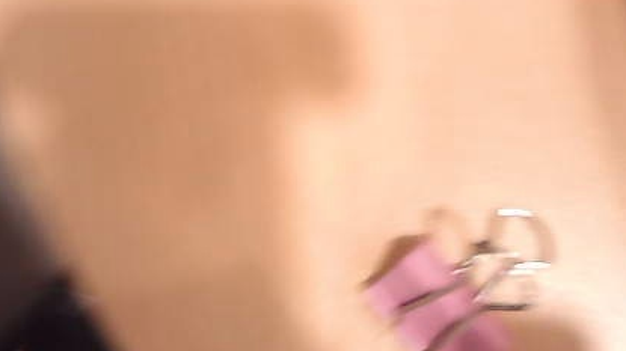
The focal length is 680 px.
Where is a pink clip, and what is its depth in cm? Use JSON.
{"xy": [462, 339], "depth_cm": 14.1}
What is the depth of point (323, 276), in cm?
14.5
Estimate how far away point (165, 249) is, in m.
0.149
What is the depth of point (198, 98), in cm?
15.4
